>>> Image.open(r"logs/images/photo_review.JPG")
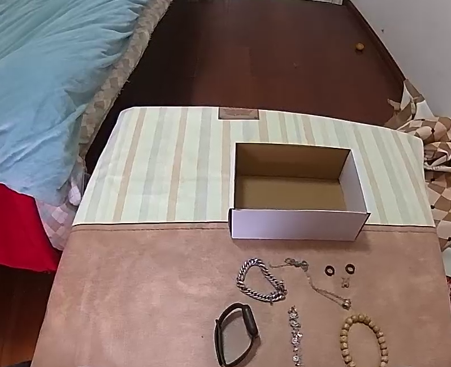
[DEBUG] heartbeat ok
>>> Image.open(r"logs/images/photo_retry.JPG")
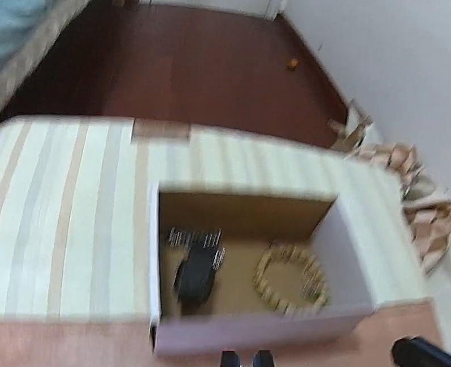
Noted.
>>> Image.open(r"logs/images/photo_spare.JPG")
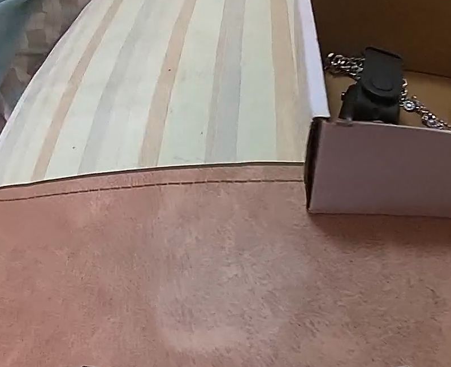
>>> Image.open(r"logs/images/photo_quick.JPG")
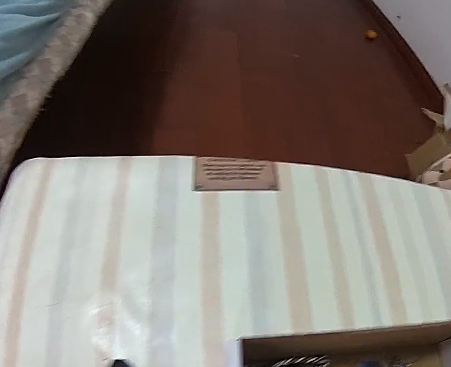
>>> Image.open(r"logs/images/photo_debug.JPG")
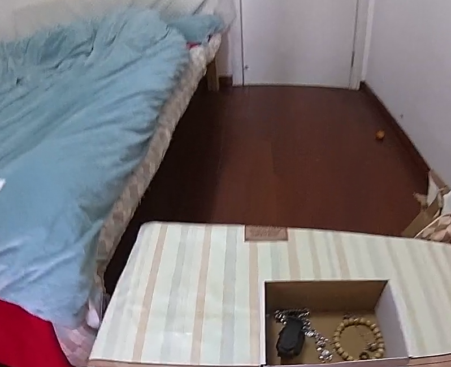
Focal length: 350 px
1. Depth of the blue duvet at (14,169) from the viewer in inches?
21.4
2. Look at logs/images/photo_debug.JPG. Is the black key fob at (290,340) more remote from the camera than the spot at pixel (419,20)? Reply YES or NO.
NO.
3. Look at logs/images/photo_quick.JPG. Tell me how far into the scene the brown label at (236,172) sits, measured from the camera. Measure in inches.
12.4
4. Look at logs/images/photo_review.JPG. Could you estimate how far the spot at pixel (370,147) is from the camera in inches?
23.8
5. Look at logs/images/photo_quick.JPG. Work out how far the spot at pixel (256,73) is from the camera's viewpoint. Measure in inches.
46.9
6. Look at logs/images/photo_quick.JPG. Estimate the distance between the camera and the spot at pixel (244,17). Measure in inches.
58.6
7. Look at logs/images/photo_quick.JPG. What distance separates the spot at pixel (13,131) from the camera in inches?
16.1
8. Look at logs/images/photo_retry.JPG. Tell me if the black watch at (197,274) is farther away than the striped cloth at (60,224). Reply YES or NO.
NO.
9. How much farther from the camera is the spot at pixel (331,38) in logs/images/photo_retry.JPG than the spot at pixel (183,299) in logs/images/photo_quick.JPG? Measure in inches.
53.9
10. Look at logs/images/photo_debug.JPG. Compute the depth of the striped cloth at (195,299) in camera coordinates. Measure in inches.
19.5
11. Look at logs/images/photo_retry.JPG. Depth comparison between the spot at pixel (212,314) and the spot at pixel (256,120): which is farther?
spot at pixel (256,120)
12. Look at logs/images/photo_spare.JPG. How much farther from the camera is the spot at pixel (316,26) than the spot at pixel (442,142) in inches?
3.6
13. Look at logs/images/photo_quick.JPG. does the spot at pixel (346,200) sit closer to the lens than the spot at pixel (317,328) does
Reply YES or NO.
NO.
